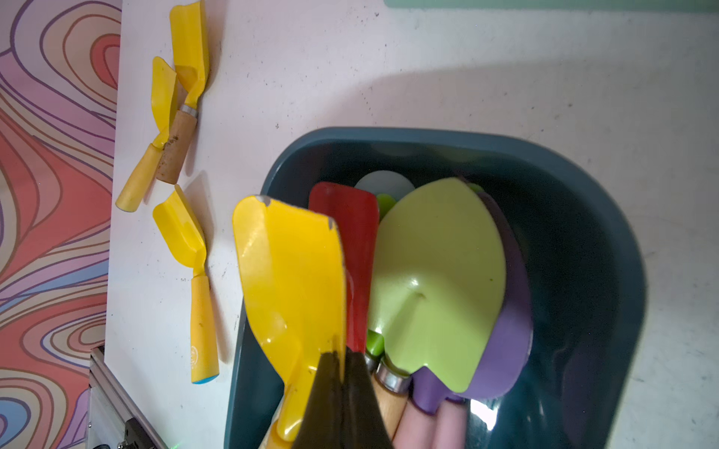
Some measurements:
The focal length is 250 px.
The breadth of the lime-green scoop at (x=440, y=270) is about 6.2 cm.
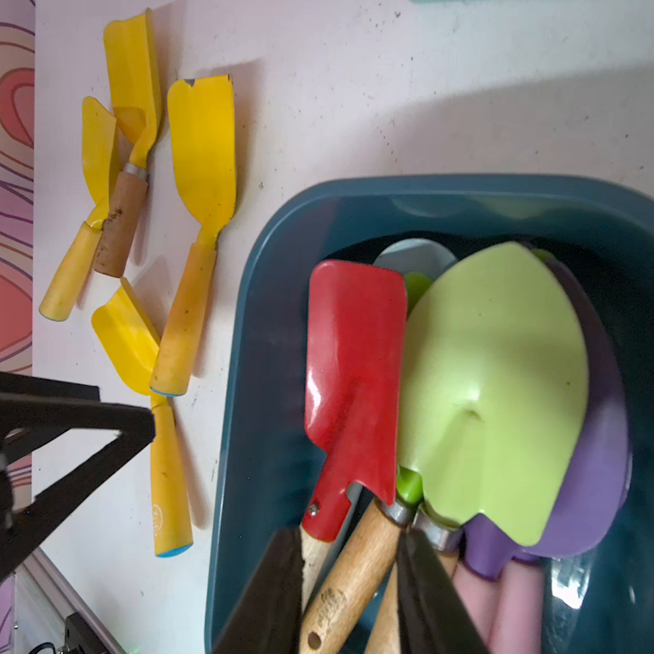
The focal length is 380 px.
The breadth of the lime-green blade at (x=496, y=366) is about 6.4 cm.
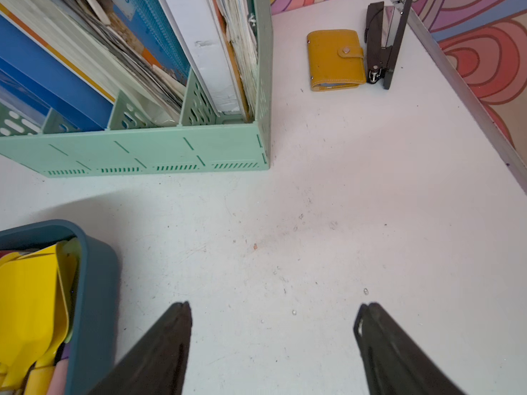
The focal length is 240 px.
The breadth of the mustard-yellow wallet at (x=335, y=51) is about 8.4 cm.
